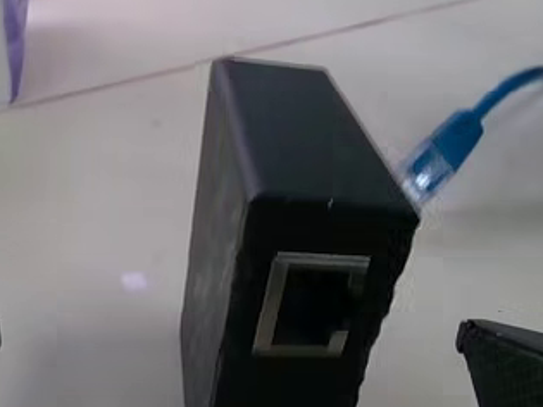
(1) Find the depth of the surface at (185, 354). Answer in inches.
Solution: approx. 4.8 inches
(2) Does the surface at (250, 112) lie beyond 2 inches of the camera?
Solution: yes
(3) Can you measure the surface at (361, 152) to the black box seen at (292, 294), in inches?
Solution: approx. 0.8 inches
